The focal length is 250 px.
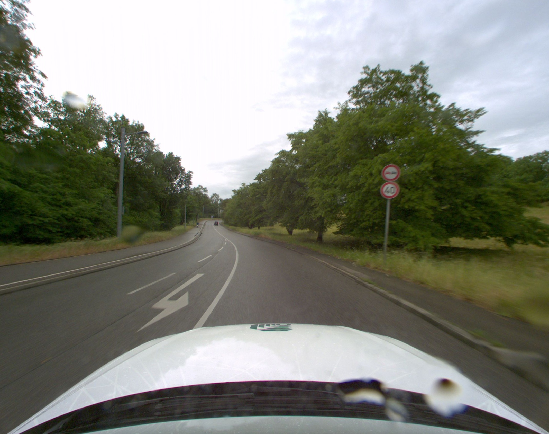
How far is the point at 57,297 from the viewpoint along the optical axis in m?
5.74

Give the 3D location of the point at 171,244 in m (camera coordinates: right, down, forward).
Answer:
(-9.26, 2.44, 21.93)

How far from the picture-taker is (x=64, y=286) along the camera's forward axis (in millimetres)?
6891

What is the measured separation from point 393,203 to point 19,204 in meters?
18.5

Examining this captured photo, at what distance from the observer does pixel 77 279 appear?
26.7 feet

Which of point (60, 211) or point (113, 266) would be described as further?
point (60, 211)

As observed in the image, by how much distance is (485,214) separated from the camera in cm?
1137

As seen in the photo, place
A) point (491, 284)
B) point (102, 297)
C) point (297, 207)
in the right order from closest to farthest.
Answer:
point (491, 284) < point (102, 297) < point (297, 207)

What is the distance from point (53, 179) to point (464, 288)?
873 inches

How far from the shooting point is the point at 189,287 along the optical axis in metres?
6.59

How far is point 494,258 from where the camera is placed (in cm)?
1237

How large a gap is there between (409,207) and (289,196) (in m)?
14.2

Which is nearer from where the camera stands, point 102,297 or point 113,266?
point 102,297

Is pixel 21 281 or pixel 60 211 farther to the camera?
pixel 60 211

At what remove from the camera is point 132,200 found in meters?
32.3

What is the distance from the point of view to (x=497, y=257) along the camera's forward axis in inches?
486

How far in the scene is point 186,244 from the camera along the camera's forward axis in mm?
23320

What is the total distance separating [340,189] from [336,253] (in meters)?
3.90

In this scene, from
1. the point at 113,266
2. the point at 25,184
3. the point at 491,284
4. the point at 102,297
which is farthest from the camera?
the point at 25,184

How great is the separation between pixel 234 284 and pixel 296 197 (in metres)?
16.7

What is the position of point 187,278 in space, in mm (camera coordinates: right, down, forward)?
(-2794, 1933, 7814)

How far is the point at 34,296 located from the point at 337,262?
31.6 ft

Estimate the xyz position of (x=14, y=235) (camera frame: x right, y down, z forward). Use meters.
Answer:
(-13.63, 0.96, 12.64)
